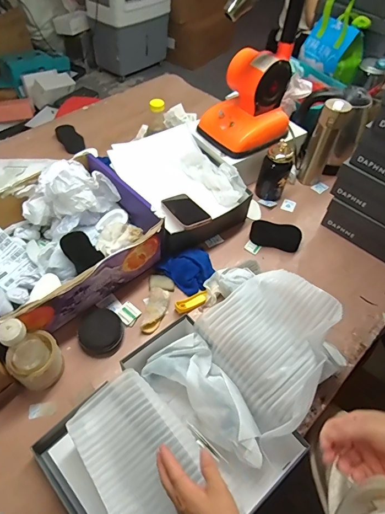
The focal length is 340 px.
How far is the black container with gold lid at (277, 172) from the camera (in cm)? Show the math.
Endpoints: (285, 141), (263, 200)
Actual size ≈ 17.5 cm
Size in pixels = sqrt((285 - 263)^2 + (200 - 141)^2) = 63 px
Distance = focal length * actual size / size in pixels = 340 * 17.5 / 63 = 94.4 cm
